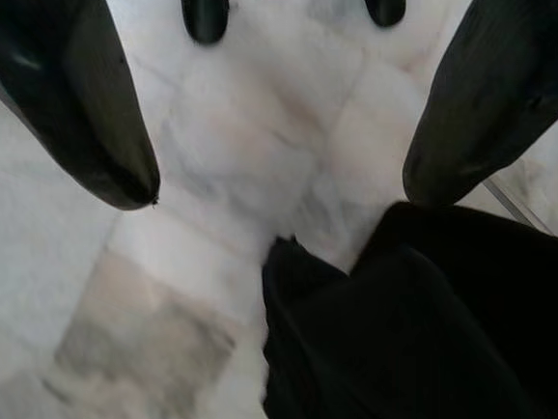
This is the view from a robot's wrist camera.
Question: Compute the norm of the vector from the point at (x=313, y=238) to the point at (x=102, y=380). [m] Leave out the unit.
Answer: 0.503

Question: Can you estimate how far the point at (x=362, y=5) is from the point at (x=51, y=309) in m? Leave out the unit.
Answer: 0.772

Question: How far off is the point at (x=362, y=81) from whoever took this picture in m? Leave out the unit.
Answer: 0.709

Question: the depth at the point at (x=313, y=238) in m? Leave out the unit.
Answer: 0.765

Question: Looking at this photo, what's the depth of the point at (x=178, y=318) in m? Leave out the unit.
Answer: 0.733

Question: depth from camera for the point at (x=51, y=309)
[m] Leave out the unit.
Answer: 0.673

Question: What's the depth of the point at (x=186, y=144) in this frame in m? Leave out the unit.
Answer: 0.661

